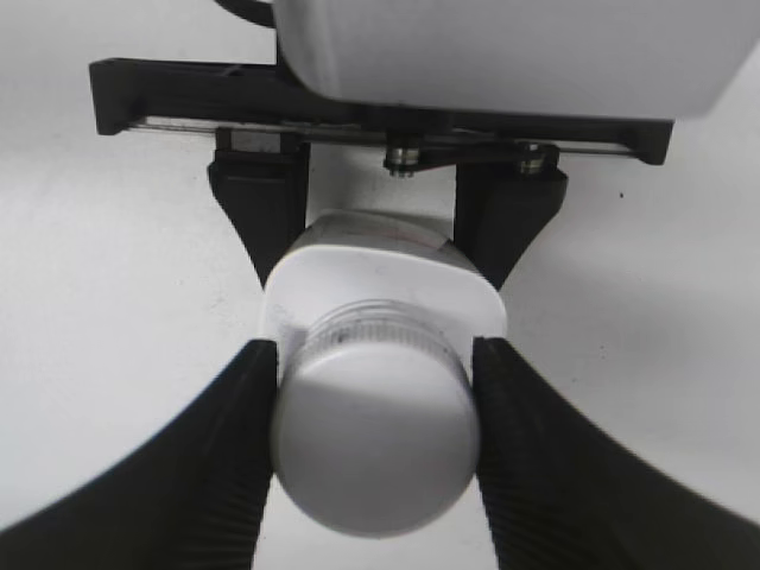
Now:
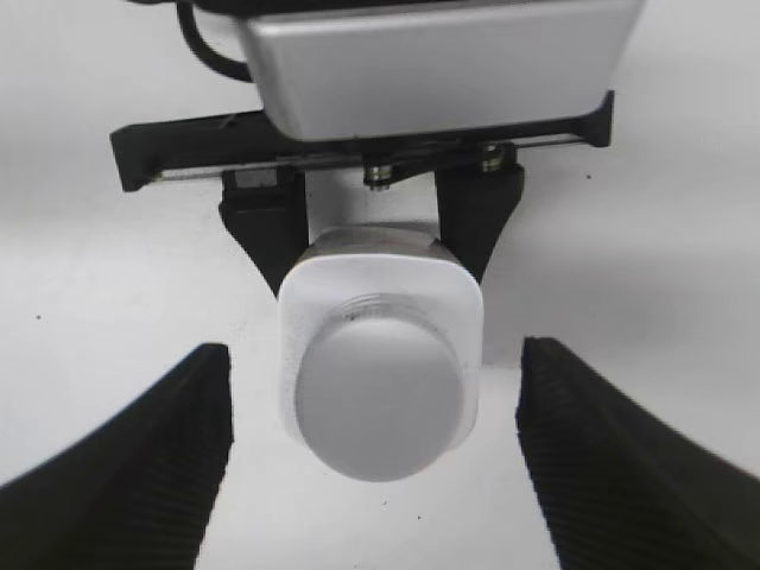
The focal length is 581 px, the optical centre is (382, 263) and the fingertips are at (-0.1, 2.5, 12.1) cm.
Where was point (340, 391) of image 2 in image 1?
[330, 420]
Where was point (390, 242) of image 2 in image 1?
[402, 239]
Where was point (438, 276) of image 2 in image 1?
[461, 290]
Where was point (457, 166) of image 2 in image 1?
[489, 163]
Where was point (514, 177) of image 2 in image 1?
[556, 185]
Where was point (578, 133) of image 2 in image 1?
[631, 145]
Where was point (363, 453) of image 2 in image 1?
[347, 502]
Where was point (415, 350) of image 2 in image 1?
[429, 384]
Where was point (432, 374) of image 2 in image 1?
[445, 416]
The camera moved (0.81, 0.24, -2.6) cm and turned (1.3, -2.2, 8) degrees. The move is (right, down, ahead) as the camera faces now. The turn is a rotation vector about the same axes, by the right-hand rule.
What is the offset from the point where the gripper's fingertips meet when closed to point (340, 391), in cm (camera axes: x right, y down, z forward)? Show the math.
Same point in image 1: (330, 420)
Lens distortion: small
With the camera's turn undone = (330, 420) rotated by (-1.3, 2.2, -8) degrees = (375, 438)
Shift in y = 438 - 391 = 47 px
Pixels from centre = 438 - 263 = 175 px
Depth = (focal length × move down - pixels from centre × move ahead) / shift = (581 × 0.24 - 175 × (-2.6)) / 47 = (139.44 - (-455)) / 47 = 594.44 / 47 = 12.6 cm
Right of the camera = (x - centre x) × depth / focal length = (340 - 382) × 12.6 / 581 = -0.9 cm
Down from the camera = (y - centre y) × depth / focal length = (391 - 263) × 12.6 / 581 = 2.8 cm
From the fingertips = (right, down, depth) - fingertips = (-0.9, 2.8, 12.6) - (-0.1, 2.5, 12.1) = (-0.8, 0.3, 0.5) cm
Would closing now pinch that exact spot? yes
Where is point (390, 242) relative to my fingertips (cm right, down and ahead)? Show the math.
Same point in image 1: (402, 239)
Lens distortion: small
With the camera's turn undone = (402, 239) rotated by (-1.3, 2.2, -8) degrees = (422, 248)
Shift in x = 422 - 390 = 32 px
Pixels from centre = 422 - 382 = 40 px
Depth = (focal length × move right - pixels from centre × move ahead) / shift = (581 × 0.81 - 40 × (-2.6)) / 32 = (470.61 - (-104)) / 32 = 574.61 / 32 = 18.0 cm
Right of the camera = (x - centre x) × depth / focal length = (390 - 382) × 18.0 / 581 = 0.2 cm
Down from the camera = (y - centre y) × depth / focal length = (242 - 263) × 18.0 / 581 = -0.7 cm
From the fingertips = (right, down, depth) - fingertips = (0.2, -0.7, 18.0) - (-0.1, 2.5, 12.1) = (0.3, -3.2, 5.9) cm
Would closing now pinch that exact spot? no
